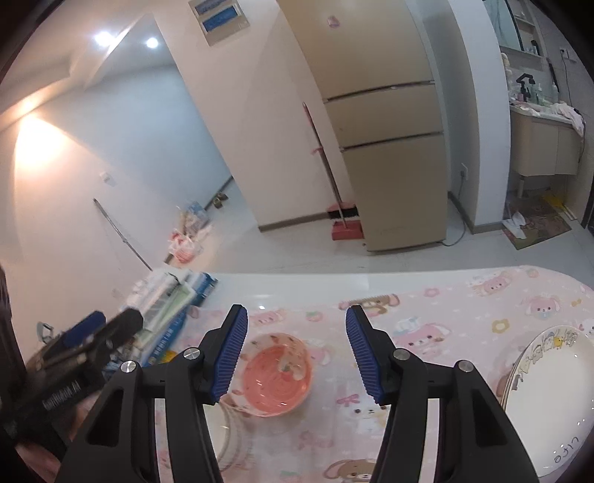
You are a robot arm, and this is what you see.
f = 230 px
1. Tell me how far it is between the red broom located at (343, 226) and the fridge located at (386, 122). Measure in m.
about 0.85 m
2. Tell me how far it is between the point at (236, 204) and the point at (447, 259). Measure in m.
about 2.51 m
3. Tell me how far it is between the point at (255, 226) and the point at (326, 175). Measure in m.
about 0.95 m
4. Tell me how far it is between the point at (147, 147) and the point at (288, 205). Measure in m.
about 1.94 m
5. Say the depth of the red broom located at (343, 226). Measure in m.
about 1.59 m
